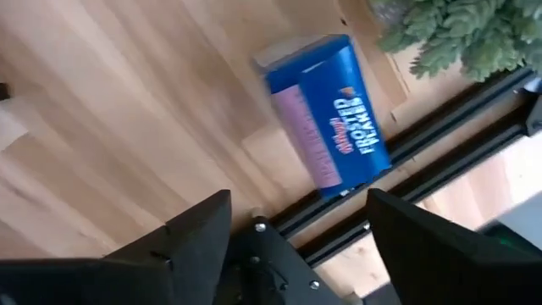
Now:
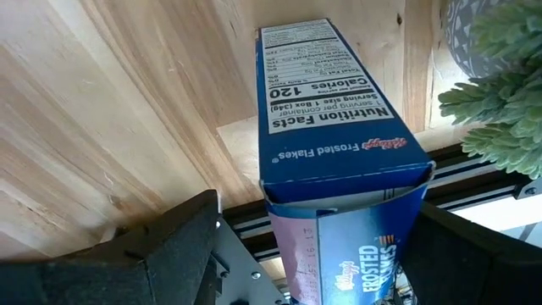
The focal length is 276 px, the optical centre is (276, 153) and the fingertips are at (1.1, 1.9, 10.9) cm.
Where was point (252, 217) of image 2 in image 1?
[292, 217]
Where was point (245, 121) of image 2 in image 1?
[262, 129]
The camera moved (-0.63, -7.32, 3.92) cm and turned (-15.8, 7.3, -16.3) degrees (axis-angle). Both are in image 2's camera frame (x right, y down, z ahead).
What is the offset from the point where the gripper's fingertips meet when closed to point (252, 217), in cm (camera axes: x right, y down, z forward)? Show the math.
Match in image 1: (292, 217)
Lens distortion: small
Corrected for the turn = (292, 217) rotated by (15.8, -7.3, 16.3) degrees = (250, 138)
Shift in y = 138 - 217 = -79 px
Pixels from centre = 138 - 153 = -15 px
Depth = (focal length * move down - pixels from centre * move ahead) / shift = (276 * (-7.32) - (-15) * 3.92) / (-79) = (-2020.32 - (-58.8)) / (-79) = -1961.52 / (-79) = 24.8 cm
Right of the camera = (x - centre x) * depth / focal length = (252 - 276) * 24.8 / 276 = -2.2 cm
Down from the camera = (y - centre y) * depth / focal length = (217 - 153) * 24.8 / 276 = 5.8 cm
Offset = (right, down, depth) - fingertips = (-2.2, 5.8, 24.8) - (1.1, 1.9, 10.9) = (-3.3, 3.9, 13.9) cm
Is that point where the fingertips would close? no
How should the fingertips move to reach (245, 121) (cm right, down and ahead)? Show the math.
Match in image 1: (262, 129)
Lens distortion: small
Corrected for the turn = (262, 129) rotated by (15.8, -7.3, 16.3) degrees = (244, 40)
Shift in y = 40 - 121 = -81 px
Pixels from centre = 40 - 153 = -113 px
Depth = (focal length * move down - pixels from centre * move ahead) / shift = (276 * (-7.32) - (-113) * 3.92) / (-81) = (-2020.32 - (-442.96)) / (-81) = -1577.36 / (-81) = 19.5 cm
Right of the camera = (x - centre x) * depth / focal length = (245 - 276) * 19.5 / 276 = -2.2 cm
Down from the camera = (y - centre y) * depth / focal length = (121 - 153) * 19.5 / 276 = -2.3 cm
Offset = (right, down, depth) - fingertips = (-2.2, -2.3, 19.5) - (1.1, 1.9, 10.9) = (-3.3, -4.2, 8.6) cm
Is that point where the fingertips would close? no
